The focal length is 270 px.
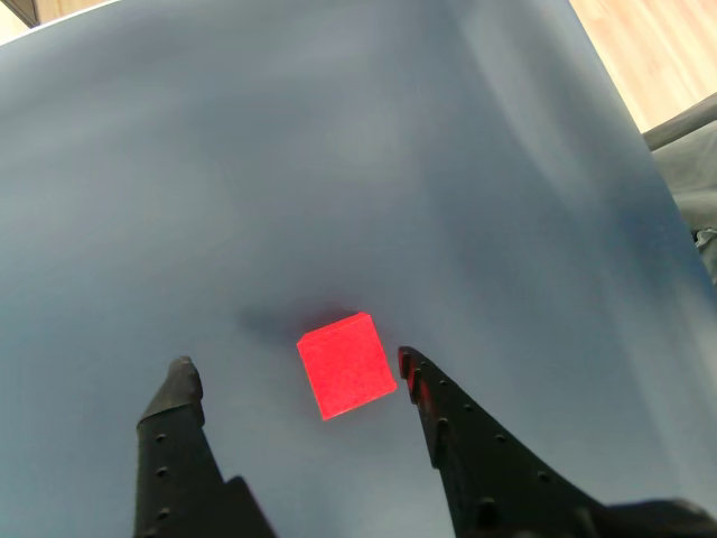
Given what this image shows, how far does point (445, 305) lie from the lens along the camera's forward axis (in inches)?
6.44

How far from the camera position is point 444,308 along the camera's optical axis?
16.3 cm

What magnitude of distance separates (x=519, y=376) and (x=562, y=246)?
84 millimetres

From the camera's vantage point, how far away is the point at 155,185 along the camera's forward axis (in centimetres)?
15.9

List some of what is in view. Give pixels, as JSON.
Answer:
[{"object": "dark blue-grey mat", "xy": [337, 167]}]

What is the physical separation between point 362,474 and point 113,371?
151 mm

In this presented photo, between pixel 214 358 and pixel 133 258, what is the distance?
0.073 meters

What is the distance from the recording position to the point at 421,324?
0.162 m

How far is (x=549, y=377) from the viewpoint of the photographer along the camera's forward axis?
0.165 meters

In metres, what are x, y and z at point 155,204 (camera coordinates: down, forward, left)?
(-0.037, 0.159, 0.112)

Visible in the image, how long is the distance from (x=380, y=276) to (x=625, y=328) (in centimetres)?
15.7

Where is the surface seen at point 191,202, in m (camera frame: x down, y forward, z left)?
(-0.038, 0.160, 0.092)

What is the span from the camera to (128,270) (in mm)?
156

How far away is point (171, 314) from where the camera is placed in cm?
15.6

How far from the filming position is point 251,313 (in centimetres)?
15.8
